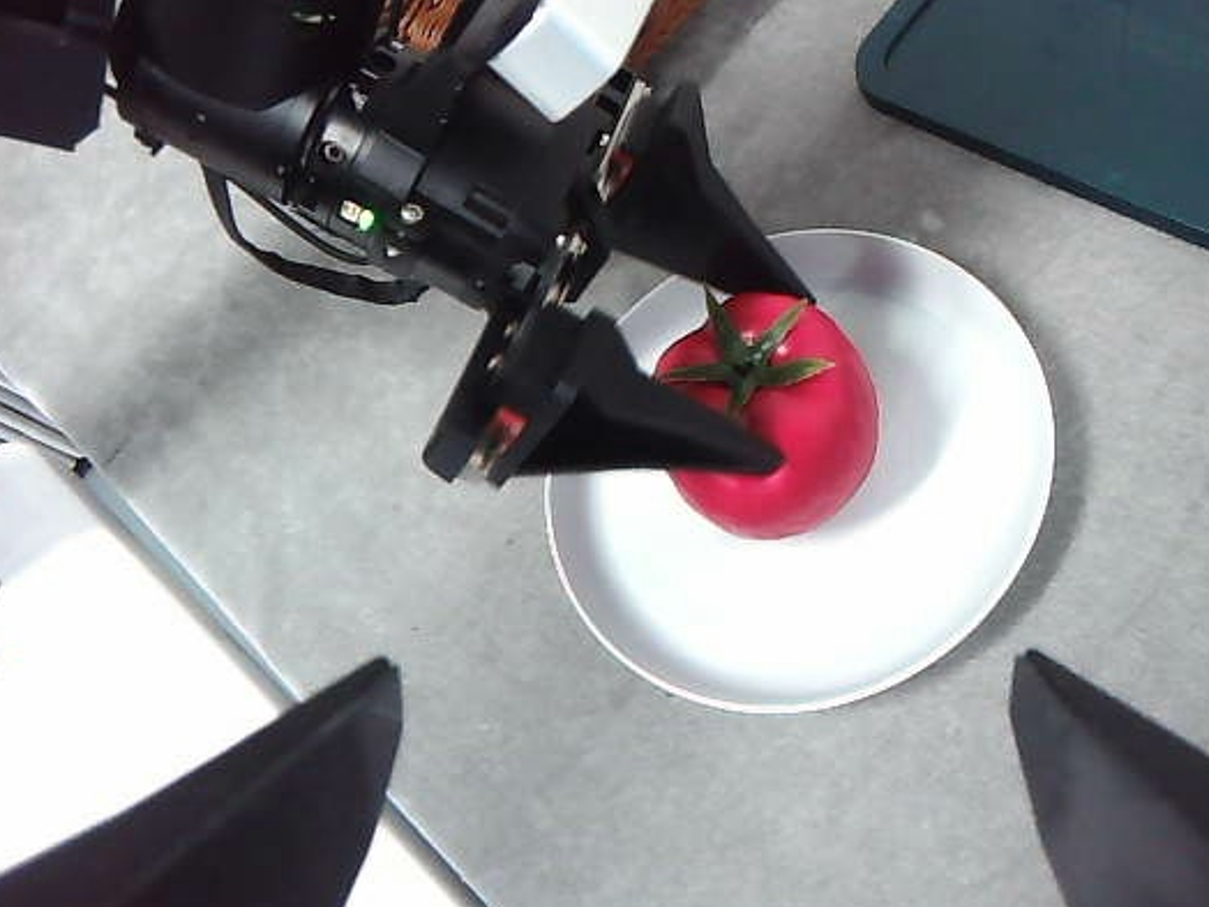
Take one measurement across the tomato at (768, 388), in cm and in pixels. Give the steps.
True span ≈ 8.2 cm
Edge pixels: (753, 294), (791, 533)
Apparent span = √((791 - 753)² + (533 - 294)²) = 242 px
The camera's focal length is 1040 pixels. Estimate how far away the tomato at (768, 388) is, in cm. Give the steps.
Depth = focal length × true span / apparent span = 1040 × 8.2 / 242 = 35.2 cm
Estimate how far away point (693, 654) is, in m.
0.36
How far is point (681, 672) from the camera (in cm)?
35.8
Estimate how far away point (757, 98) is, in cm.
46.7
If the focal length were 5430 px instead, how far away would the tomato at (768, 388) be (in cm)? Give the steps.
Depth = focal length × true span / apparent span = 5430 × 8.2 / 242 = 184.0 cm
